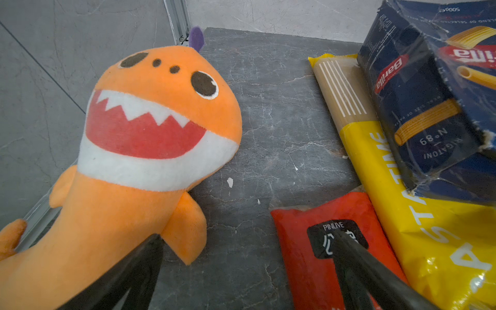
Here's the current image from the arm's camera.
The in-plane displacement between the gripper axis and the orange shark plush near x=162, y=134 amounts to 2 inches to the left and 2 inches up.
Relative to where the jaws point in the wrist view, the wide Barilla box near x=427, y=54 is 3 inches up.
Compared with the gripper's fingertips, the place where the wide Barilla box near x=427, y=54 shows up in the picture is higher.
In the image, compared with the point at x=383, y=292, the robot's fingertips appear higher.
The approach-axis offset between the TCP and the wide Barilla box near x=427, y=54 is 3 inches.
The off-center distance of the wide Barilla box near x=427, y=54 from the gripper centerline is 5 inches to the right.
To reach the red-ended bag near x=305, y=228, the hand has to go right.
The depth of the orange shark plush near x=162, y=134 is 4 inches.
